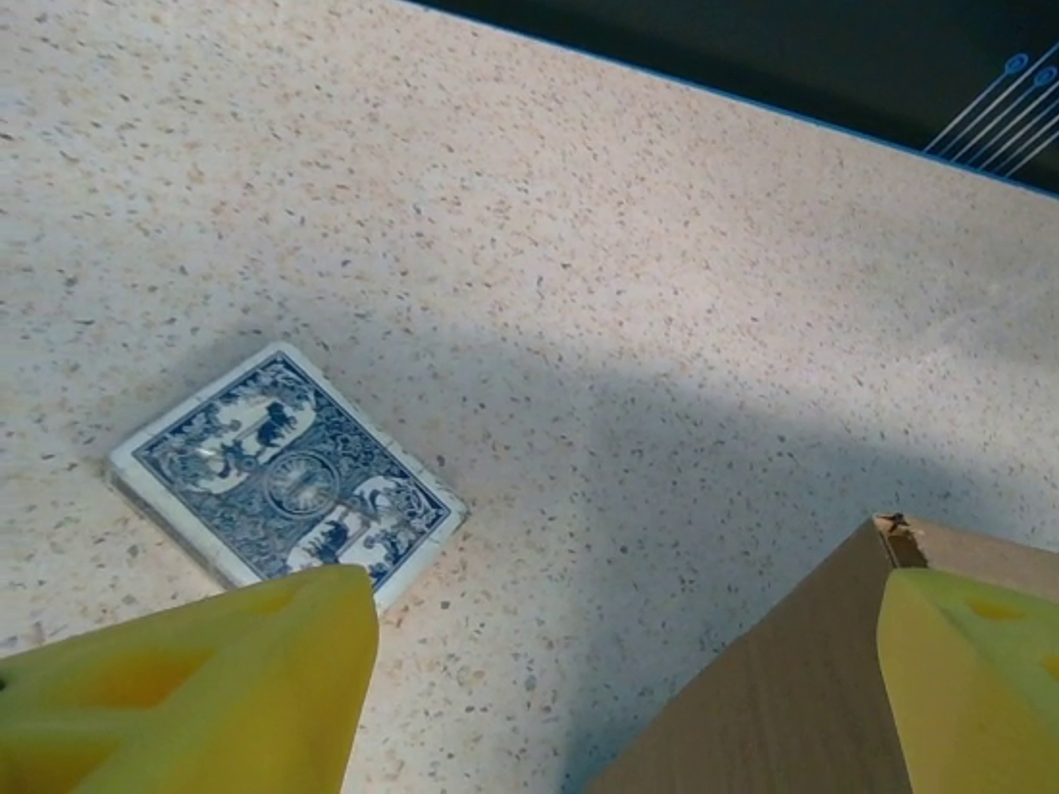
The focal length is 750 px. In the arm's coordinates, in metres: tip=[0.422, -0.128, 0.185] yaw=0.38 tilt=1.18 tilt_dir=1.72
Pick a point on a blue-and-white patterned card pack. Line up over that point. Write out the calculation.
Blue-and-white patterned card pack: at (262, 475)
Spot straight below the gripper: (346, 767)
Error right in the picture ≈ -0.046 m
Error up in the picture ≈ 0.073 m
Picture right, in the arm's axes = (cos(yaw), sin(yaw)) = (cos(0.38), sin(0.38)) = (0.929, 0.371)
Picture up, in the arm's axes = (-sin(yaw), cos(yaw)) = (-0.371, 0.929)
Move = error right × picture right + error up × picture up = -0.046 × (0.929, 0.371) + 0.073 × (-0.371, 0.929) = (-0.070, 0.051) m
Target = tip + move = (0.422, -0.128) + (-0.070, 0.051) = (0.352, -0.077) m
Distance to move = √((-0.070)² + 0.051²) = 0.087 m
Lined up before moving (within 0.02 m)? 0.087 ≥ 0.02, so no
